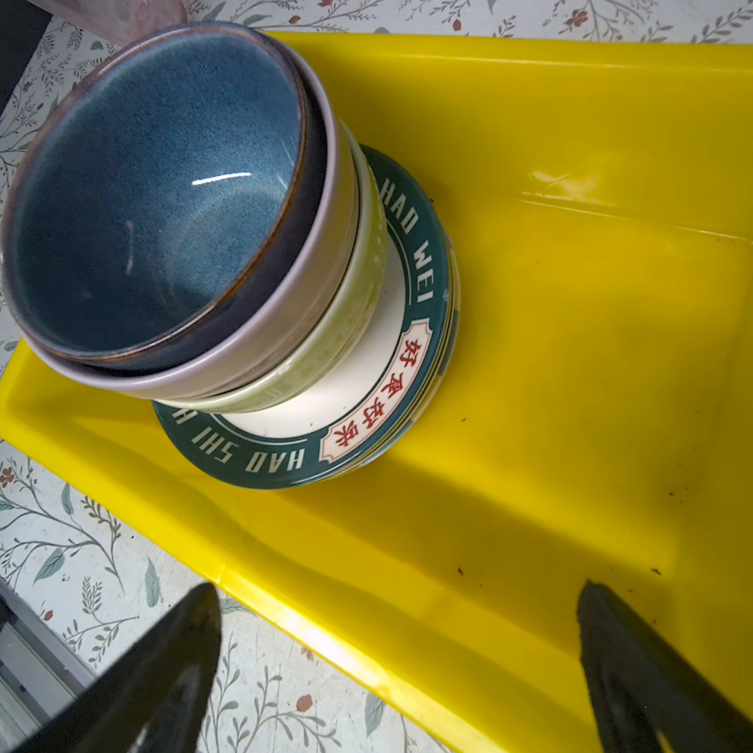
### Where's the yellow bin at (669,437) relative to the claw, left or right?
right

### Still short of the yellow bin after the jaws advance 3 inches straight ahead?
yes

### Estimate the distance between the fingertips and the blue bowl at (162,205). (Unit: inches) Roughly is fine.
9 inches

